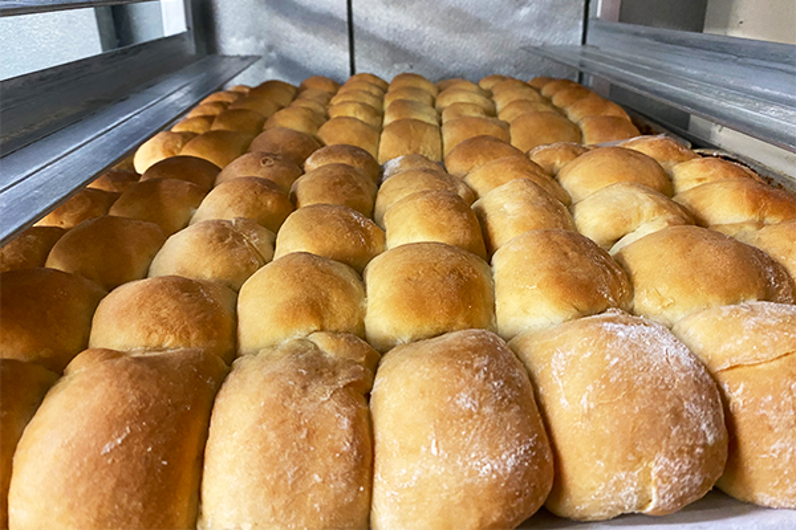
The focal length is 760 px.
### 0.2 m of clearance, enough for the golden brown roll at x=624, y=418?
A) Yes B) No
A

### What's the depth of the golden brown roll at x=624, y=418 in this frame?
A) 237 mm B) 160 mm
A

